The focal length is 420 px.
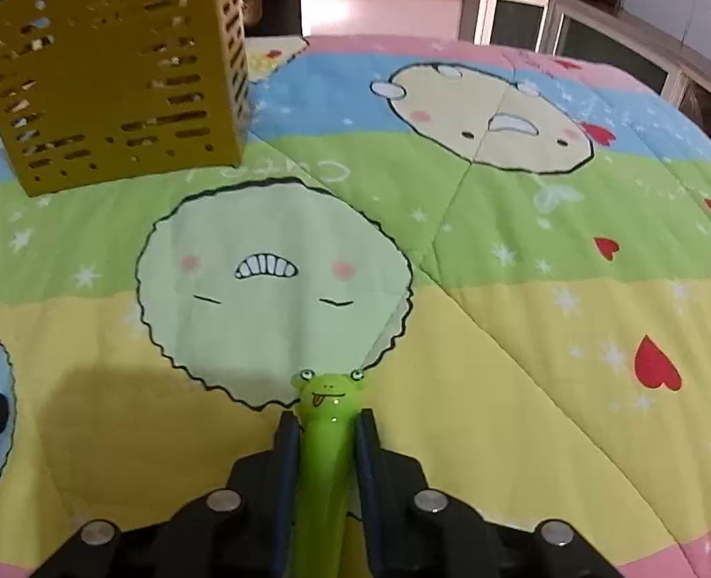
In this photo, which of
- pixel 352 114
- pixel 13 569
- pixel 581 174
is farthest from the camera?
pixel 352 114

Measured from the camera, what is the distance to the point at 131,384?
0.13 m

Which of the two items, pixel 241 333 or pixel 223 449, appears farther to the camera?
pixel 241 333

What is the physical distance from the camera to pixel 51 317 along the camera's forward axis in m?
0.15

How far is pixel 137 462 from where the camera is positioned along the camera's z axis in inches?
4.50

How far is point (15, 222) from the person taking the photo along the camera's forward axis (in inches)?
7.36

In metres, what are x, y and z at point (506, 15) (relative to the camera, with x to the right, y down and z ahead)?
(0.522, -0.920, 1.118)

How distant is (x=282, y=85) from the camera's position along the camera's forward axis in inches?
10.90

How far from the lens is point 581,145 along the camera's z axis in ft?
0.78

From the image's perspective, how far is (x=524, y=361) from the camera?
0.14m

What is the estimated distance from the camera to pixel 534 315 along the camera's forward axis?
6.09 inches

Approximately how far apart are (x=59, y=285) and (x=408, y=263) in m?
0.16

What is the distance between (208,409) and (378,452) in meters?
0.06

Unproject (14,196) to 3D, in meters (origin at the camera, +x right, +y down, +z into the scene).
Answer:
(-0.223, -0.066, 0.203)

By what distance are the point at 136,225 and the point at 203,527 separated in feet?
0.52

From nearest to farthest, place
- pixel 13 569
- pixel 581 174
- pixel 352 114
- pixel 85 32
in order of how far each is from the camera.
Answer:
pixel 13 569
pixel 85 32
pixel 581 174
pixel 352 114

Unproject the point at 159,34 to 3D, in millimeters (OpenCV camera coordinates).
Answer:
(-90, -124, 156)

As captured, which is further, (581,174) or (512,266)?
(581,174)

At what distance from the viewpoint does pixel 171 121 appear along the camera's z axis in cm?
19.3

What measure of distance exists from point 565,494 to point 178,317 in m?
0.15

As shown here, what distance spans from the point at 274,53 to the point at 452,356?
29.5 centimetres

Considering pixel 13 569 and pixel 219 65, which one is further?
pixel 219 65

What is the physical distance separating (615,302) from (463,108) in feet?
0.54
